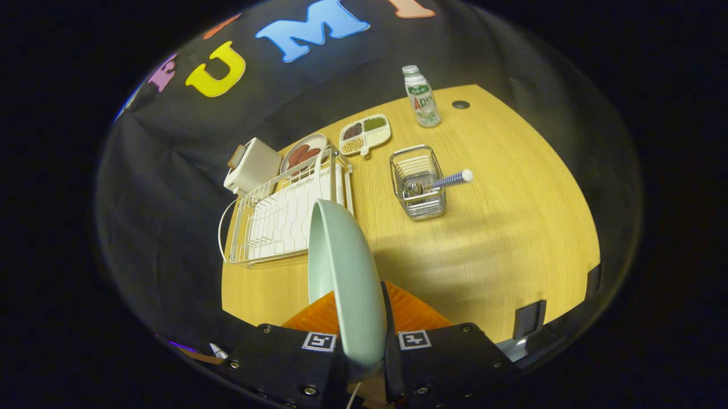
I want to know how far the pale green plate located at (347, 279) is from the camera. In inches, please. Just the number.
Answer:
3.4
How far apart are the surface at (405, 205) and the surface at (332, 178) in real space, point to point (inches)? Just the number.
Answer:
6.3
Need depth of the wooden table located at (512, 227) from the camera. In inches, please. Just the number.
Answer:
9.4
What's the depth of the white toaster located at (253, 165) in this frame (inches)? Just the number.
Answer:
19.8
